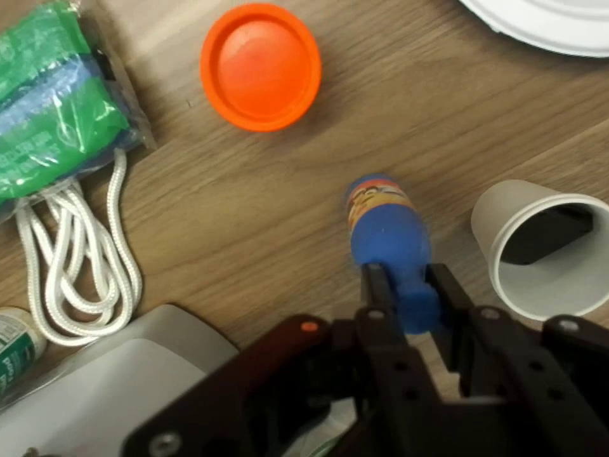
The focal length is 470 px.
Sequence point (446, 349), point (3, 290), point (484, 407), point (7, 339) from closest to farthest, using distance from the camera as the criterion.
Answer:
point (484, 407) < point (446, 349) < point (7, 339) < point (3, 290)

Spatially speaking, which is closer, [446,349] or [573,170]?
[446,349]

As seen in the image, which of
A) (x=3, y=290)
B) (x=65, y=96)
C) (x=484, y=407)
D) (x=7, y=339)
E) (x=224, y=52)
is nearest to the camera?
(x=484, y=407)

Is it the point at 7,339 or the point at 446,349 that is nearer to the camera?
the point at 446,349

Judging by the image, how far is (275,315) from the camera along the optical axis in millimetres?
297

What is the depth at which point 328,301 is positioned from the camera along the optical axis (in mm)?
292

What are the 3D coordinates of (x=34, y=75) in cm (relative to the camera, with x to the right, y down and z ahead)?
(-12.4, -7.1, 22.0)

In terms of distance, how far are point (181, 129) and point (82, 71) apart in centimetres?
5.6

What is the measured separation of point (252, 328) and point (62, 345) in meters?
0.127

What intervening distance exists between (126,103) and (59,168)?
0.148 feet

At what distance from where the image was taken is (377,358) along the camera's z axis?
0.099 metres

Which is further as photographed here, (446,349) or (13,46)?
(13,46)

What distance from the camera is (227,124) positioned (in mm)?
257

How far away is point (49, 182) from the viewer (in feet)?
0.765

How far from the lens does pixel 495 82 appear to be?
0.791ft

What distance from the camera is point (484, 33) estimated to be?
0.233 m

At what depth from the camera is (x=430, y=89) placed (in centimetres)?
24.4

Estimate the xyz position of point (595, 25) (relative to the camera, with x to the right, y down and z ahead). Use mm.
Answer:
(135, -95, 212)

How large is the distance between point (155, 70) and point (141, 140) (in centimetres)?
4.4

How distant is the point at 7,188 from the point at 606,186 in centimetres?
31.6

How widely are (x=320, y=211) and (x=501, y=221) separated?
101 millimetres

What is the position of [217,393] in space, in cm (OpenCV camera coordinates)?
(-1.8, 3.4, 9.6)

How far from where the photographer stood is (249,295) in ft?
0.963
